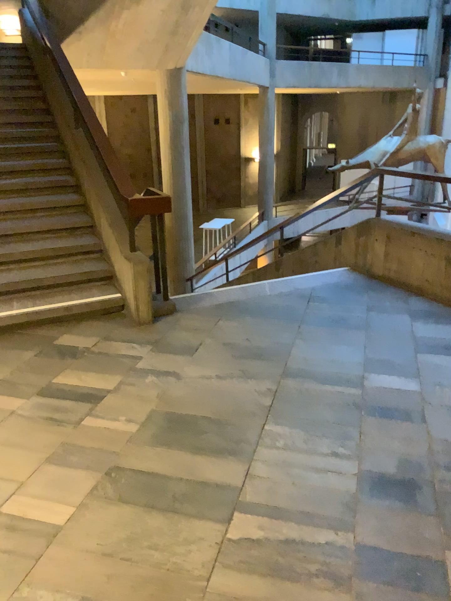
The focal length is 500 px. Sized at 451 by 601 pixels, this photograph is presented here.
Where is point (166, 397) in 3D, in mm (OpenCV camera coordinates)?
(-317, 566, 2742)

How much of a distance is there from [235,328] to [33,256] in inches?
73.1

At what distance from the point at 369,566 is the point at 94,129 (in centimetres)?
393

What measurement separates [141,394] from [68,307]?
4.34 feet

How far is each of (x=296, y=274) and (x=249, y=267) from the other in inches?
20.3

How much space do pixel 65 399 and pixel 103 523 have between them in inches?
38.9

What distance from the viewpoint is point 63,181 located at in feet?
15.9

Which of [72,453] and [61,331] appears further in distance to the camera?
[61,331]

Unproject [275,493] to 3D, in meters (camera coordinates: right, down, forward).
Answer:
(0.20, 0.80, 2.01)

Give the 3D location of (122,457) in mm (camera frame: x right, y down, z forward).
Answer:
(-460, 737, 2242)

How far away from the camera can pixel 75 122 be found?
15.0 ft

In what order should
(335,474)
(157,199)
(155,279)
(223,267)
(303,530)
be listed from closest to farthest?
1. (303,530)
2. (335,474)
3. (157,199)
4. (155,279)
5. (223,267)

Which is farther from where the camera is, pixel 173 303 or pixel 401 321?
pixel 173 303

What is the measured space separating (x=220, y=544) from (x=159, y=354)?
62.2 inches

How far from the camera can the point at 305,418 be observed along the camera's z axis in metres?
2.50

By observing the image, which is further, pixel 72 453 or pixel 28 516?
pixel 72 453

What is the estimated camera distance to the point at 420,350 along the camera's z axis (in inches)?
124

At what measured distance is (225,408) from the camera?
8.59 feet

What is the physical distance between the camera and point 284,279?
460 centimetres

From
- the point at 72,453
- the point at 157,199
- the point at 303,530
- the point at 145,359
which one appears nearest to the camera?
the point at 303,530

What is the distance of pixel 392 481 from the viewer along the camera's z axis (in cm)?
205

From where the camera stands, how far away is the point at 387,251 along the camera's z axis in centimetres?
440

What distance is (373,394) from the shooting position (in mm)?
2682
